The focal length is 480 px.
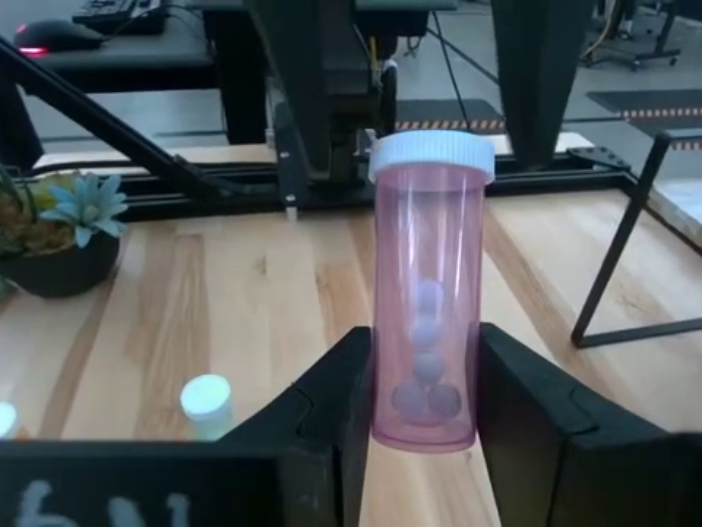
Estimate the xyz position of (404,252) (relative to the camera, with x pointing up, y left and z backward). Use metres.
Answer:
(0.002, -0.011, -0.096)

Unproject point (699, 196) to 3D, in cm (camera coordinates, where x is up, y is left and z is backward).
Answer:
(4.0, -21.2, -27.5)

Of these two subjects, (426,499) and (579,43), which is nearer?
(579,43)

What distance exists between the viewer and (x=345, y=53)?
43.0 cm

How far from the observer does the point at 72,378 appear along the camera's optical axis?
34.6cm

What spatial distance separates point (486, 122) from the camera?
2.930 meters

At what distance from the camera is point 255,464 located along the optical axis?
37 mm

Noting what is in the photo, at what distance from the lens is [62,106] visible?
0.433 meters

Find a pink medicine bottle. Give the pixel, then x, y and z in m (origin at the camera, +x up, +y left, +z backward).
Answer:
(426, 293), at (-0.006, -0.015, -0.094)

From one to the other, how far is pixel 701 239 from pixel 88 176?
42.3 cm

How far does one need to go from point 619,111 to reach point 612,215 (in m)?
3.078

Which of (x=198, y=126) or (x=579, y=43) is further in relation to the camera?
(x=198, y=126)

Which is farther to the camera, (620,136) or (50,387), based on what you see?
(620,136)

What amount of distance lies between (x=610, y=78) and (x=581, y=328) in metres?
4.030

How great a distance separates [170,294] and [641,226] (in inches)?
19.77

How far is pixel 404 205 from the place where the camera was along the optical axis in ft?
0.319

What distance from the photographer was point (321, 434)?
0.061m

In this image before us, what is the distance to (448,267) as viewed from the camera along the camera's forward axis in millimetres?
95
